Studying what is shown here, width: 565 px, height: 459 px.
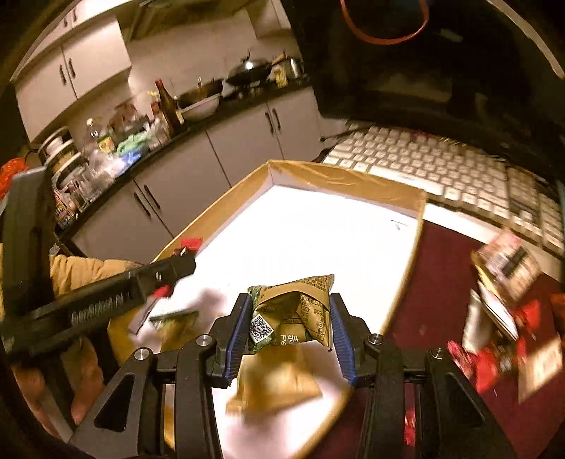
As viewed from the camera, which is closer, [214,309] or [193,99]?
[214,309]

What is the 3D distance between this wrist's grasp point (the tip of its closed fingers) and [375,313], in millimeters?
86

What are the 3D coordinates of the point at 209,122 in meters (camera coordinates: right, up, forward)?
(-0.352, 0.544, 0.834)

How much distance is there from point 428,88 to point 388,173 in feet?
0.543

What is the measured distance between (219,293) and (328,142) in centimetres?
31.0

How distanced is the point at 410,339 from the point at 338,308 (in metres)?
0.097

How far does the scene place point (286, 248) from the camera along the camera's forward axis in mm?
243

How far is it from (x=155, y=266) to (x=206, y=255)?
131 mm

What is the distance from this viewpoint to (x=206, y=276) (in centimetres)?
23.8

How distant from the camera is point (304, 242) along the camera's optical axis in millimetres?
243

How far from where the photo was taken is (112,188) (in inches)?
25.31

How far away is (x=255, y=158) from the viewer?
1.097 meters

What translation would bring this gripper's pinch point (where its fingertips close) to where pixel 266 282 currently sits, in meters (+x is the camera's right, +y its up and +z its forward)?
(-0.023, -0.004, 0.086)

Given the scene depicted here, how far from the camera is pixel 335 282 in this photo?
0.654ft

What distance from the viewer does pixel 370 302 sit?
17.6cm

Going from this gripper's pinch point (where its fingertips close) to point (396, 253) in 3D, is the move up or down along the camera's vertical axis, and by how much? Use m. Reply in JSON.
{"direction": "up", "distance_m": 0.026}

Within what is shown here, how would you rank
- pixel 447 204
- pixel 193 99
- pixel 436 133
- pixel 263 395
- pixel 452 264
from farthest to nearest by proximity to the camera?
pixel 193 99
pixel 436 133
pixel 447 204
pixel 452 264
pixel 263 395

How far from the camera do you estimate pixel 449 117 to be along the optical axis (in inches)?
8.89

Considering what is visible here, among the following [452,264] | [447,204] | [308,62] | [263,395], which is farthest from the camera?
[308,62]

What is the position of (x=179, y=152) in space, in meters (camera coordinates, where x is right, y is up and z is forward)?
(-0.466, 0.386, 0.797)

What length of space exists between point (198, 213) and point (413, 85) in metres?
0.989

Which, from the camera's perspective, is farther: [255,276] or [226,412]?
[255,276]

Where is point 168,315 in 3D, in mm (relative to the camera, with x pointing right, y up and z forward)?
(-115, -70, 180)

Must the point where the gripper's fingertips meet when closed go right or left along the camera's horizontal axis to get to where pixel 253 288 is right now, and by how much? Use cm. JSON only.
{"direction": "left", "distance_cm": 2.2}

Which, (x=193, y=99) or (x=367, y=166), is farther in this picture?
(x=193, y=99)

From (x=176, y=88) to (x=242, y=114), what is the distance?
0.603 metres

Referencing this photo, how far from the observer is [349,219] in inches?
9.87
